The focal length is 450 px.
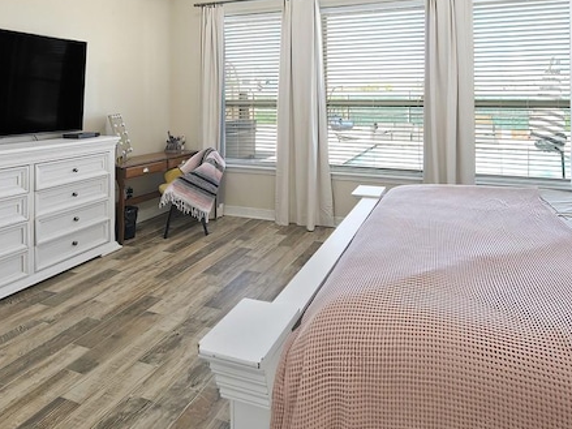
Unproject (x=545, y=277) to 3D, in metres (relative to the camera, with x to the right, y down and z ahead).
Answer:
(0.72, 0.17, 1.23)

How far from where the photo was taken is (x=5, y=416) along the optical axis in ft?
6.12

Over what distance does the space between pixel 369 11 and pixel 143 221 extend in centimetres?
313

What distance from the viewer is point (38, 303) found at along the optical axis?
2901mm

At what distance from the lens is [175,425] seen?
180 centimetres

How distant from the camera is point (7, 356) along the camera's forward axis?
2299 millimetres

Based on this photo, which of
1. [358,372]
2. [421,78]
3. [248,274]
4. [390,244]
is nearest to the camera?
[358,372]

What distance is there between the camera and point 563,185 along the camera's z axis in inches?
147

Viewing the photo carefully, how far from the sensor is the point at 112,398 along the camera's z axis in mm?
1969

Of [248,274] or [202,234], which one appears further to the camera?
[202,234]

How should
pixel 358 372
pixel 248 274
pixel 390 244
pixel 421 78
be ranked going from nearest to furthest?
1. pixel 358 372
2. pixel 390 244
3. pixel 248 274
4. pixel 421 78

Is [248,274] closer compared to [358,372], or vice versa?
[358,372]

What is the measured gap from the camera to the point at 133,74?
4.58 m

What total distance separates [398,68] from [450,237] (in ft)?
9.84

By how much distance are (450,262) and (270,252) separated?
265 centimetres

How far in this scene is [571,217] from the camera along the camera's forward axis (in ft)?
6.21

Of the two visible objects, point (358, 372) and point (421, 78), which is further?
point (421, 78)

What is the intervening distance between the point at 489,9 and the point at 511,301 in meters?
3.53

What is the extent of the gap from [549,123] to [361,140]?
1652 millimetres

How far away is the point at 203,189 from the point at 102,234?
0.99m

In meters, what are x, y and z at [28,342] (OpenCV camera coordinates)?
(-1.36, 0.67, 2.43)

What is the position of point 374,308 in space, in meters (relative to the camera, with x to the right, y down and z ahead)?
(0.21, 0.22, 1.06)

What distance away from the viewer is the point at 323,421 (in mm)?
983
